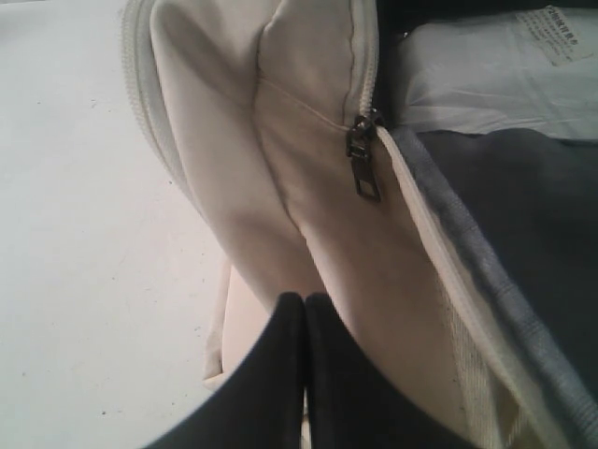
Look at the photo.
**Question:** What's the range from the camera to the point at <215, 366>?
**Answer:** 0.223 m

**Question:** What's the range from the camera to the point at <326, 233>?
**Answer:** 0.139 m

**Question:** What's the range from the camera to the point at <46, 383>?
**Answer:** 0.226 m

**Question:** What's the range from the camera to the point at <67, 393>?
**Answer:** 0.222 m

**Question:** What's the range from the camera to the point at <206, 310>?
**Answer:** 0.249 m

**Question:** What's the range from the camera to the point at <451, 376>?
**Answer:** 0.139 m

